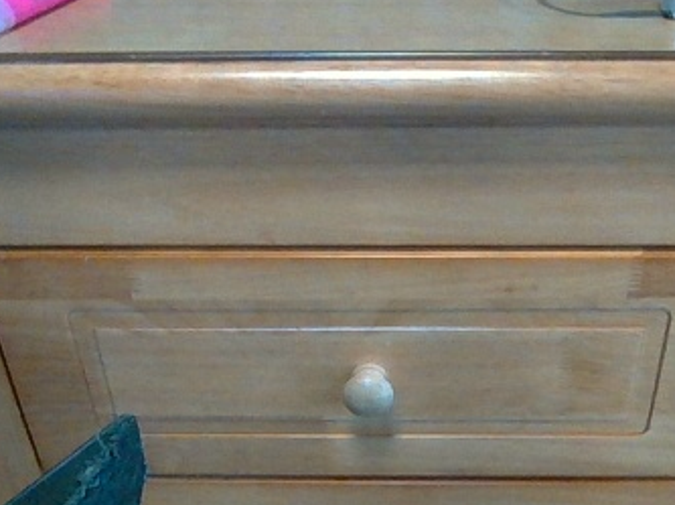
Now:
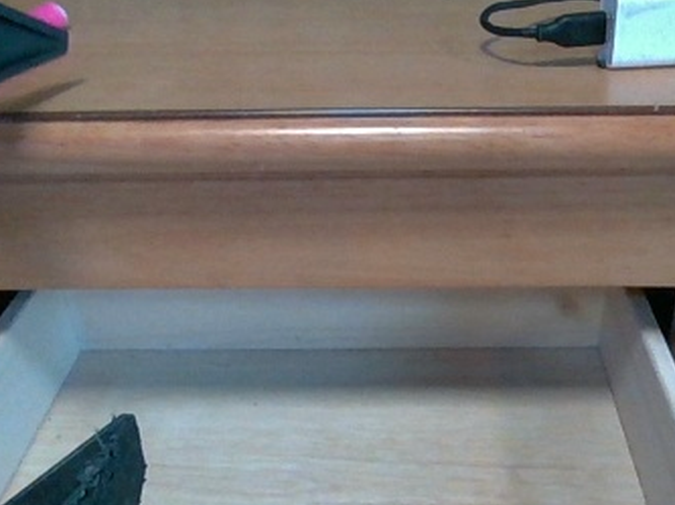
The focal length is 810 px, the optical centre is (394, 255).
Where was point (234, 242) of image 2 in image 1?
[287, 194]
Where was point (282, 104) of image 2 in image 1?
[344, 47]
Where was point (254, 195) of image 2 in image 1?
[311, 144]
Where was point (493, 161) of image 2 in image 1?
[563, 106]
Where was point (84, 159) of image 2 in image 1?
[138, 101]
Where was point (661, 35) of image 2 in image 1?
out of view
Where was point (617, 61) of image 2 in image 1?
out of view
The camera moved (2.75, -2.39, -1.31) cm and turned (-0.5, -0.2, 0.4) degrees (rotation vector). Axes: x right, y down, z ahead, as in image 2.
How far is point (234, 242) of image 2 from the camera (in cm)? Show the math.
Same point in image 1: (287, 194)
Lens distortion: small
With the camera's turn undone = (287, 194) rotated by (0.5, 0.2, -0.4) degrees = (289, 188)
Shift in x = 289 - 234 = 55 px
Pixels from centre = 289 - 394 = -105 px
Depth = (focal length * move right - pixels from centre * move ahead) / shift = (810 * 2.75 - (-105) * (-1.31)) / 55 = (2227.5 - 137.55) / 55 = 2089.95 / 55 = 38.0 cm
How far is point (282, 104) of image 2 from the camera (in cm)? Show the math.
Same point in image 1: (344, 47)
Lens distortion: small
With the camera's turn undone = (344, 47) rotated by (0.5, 0.2, -0.4) degrees = (345, 40)
Shift in y = 40 - 104 = -64 px
Pixels from centre = 40 - 255 = -215 px
Depth = (focal length * move down - pixels from centre * move ahead) / shift = (810 * (-2.39) - (-215) * (-1.31)) / (-64) = (-1935.9 - 281.65) / (-64) = -2217.55 / (-64) = 34.6 cm
